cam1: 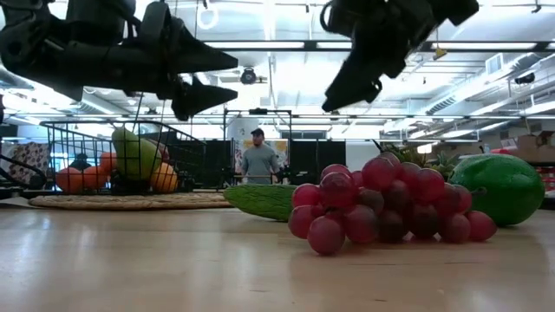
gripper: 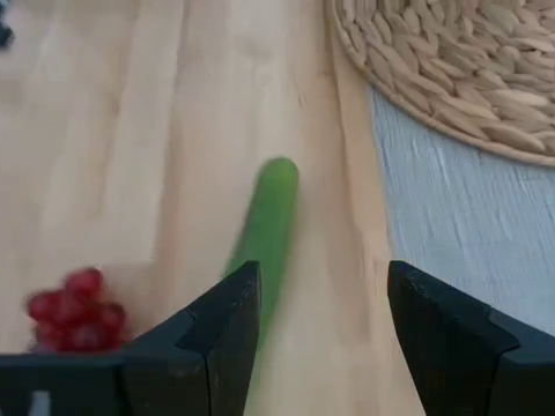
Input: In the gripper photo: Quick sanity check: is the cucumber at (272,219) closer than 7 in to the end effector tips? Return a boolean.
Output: True
